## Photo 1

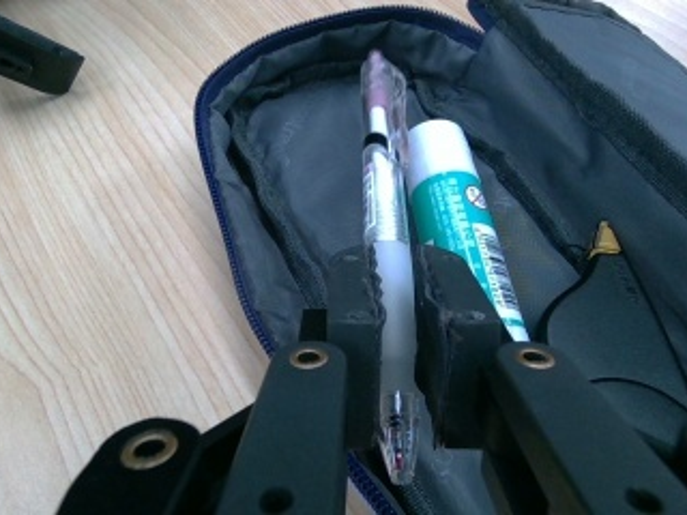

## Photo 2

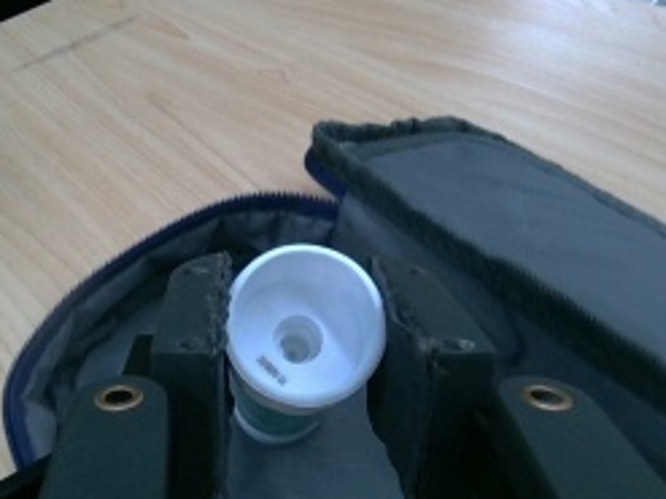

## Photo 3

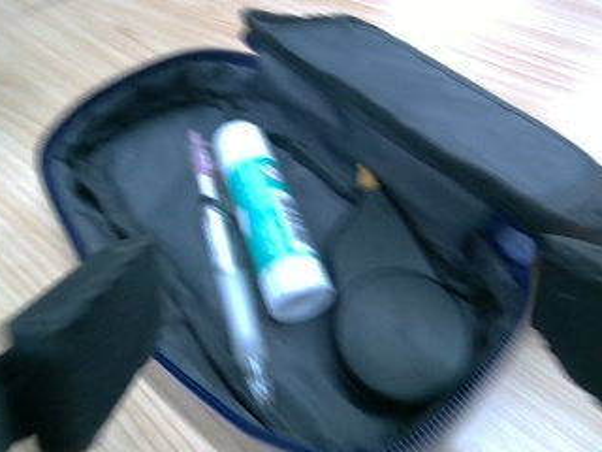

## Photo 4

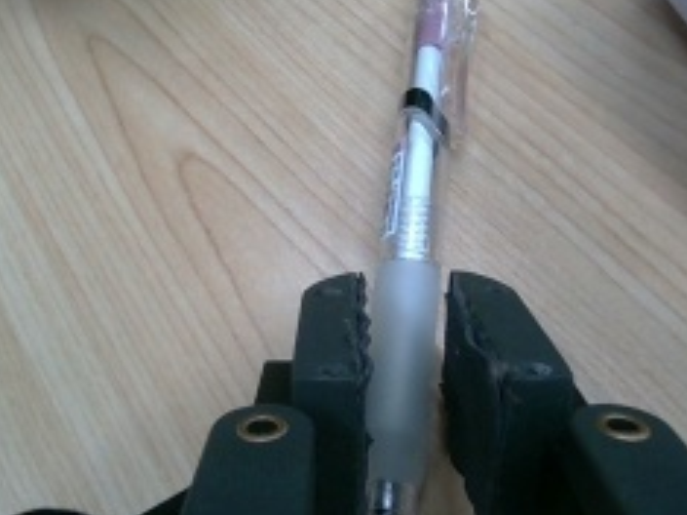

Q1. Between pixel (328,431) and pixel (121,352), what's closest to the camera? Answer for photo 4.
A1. Pixel (328,431), I think.

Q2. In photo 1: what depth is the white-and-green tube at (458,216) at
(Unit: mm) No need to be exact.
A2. The depth is 151 mm.

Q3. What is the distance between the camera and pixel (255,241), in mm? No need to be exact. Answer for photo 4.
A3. 128 mm, roughly.

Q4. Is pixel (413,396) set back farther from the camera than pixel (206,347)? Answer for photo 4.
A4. No

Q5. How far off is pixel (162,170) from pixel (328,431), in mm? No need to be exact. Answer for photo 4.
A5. The distance is about 86 mm.

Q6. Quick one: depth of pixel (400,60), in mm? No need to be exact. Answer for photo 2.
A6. It's roughly 331 mm from the lens.

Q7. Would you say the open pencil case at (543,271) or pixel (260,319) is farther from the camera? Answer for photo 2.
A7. The open pencil case at (543,271) is further away.

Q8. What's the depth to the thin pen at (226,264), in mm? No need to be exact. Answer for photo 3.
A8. 178 mm or so.

